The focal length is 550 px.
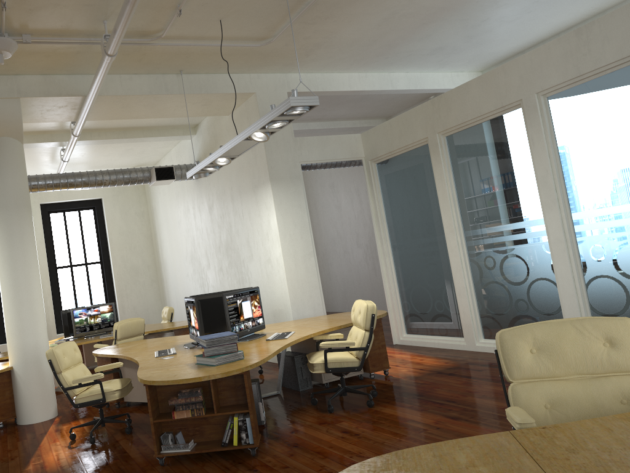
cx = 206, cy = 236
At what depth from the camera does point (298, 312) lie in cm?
806

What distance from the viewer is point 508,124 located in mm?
6450

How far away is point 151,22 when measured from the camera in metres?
6.20

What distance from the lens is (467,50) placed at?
8.71 m

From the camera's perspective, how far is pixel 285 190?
8.24m

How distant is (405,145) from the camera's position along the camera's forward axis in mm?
7953

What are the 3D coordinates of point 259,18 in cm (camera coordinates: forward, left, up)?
(650, -64, 260)

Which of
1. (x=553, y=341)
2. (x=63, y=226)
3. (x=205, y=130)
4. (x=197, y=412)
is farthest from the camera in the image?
(x=63, y=226)

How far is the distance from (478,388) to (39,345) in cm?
513

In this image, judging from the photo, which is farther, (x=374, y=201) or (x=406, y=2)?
(x=374, y=201)

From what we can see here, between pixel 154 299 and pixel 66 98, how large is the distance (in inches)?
312

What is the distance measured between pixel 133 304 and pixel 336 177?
248 inches

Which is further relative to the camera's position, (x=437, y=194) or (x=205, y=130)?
(x=205, y=130)

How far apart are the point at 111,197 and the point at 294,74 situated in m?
7.13

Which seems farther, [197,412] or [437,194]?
[437,194]

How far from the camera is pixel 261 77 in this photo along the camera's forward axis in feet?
27.3

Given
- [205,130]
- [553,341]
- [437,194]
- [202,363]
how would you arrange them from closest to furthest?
1. [553,341]
2. [202,363]
3. [437,194]
4. [205,130]

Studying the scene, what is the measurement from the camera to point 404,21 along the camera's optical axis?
7.25m

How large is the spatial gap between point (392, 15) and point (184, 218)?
246 inches

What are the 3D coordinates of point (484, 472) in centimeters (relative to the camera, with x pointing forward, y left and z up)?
(175, -89, -76)

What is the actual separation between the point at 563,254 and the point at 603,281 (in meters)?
0.46

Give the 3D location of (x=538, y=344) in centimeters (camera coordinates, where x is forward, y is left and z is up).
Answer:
(269, -164, -53)

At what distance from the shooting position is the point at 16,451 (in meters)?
5.71
